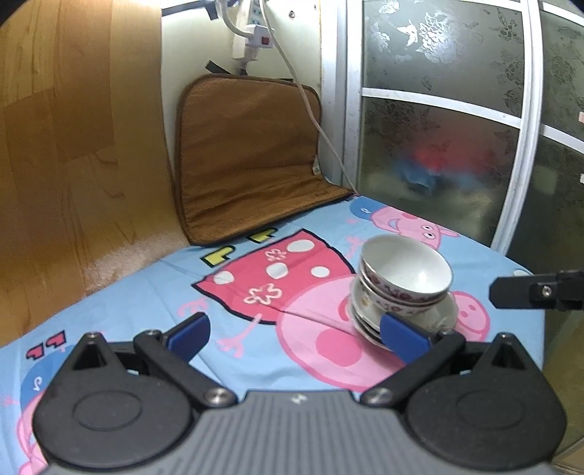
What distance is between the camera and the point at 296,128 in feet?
1.912

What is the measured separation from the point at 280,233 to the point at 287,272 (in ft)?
0.370

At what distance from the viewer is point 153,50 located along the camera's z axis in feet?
0.972

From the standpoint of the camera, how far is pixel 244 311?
301 millimetres

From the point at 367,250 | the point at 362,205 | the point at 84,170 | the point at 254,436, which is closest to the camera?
the point at 254,436

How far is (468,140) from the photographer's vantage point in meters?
0.479

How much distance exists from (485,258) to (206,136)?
52.8 centimetres

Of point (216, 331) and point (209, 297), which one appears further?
point (209, 297)

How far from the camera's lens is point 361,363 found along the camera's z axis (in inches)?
9.28

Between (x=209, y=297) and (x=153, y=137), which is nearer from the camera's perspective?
(x=209, y=297)

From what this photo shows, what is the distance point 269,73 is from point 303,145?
0.198 metres

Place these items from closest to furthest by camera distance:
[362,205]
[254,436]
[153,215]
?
1. [254,436]
2. [153,215]
3. [362,205]

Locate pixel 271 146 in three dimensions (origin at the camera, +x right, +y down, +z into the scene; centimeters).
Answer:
(-5.8, -22.0, 54.9)

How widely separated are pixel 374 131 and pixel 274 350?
0.599 metres

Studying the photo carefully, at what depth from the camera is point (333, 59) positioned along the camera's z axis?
21.85 inches

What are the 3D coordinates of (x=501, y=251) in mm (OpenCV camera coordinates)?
(439, 3, 469)

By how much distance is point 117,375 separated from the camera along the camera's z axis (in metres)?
0.058

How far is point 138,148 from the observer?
1.191 feet

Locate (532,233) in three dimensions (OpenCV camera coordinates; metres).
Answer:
(0.492, -0.035, 0.414)

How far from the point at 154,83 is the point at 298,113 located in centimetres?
33.4

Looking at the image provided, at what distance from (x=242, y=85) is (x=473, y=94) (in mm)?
479

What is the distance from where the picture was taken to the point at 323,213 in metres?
0.511

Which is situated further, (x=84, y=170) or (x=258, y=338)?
(x=84, y=170)
